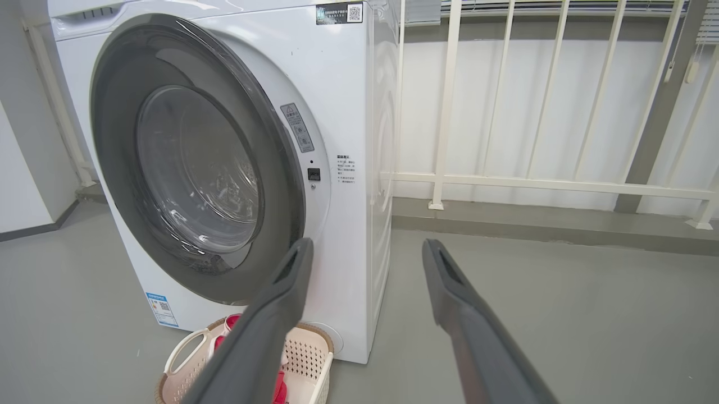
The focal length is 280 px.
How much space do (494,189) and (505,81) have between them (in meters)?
0.493

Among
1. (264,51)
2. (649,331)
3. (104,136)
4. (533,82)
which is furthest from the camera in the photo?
(533,82)

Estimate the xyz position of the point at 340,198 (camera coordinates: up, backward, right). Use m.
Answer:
(0.004, -0.472, -0.028)

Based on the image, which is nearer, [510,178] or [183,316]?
[183,316]

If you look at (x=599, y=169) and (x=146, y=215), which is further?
(x=599, y=169)

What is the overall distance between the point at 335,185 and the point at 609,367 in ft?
2.454

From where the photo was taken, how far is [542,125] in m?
1.093

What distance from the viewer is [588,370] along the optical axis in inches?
23.46

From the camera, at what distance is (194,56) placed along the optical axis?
1.286ft

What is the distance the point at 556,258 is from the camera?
1.017m

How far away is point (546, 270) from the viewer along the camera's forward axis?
957 millimetres

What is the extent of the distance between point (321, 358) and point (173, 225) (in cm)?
41.2

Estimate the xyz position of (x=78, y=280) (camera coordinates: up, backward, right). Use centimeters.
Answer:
(-29.0, -96.2, -101.0)

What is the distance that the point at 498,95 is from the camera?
43.60 inches

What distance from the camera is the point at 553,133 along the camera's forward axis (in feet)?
3.804

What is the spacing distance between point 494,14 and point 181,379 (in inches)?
56.60

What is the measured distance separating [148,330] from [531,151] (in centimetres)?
152.6

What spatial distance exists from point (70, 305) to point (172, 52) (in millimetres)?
956

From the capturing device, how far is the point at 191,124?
53.3cm

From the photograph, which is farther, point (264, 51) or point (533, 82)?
point (533, 82)

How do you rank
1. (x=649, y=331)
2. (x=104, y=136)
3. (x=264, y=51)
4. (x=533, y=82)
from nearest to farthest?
(x=264, y=51), (x=104, y=136), (x=649, y=331), (x=533, y=82)

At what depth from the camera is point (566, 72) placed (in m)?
1.069

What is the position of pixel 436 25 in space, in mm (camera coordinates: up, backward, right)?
(687, -1068, 311)
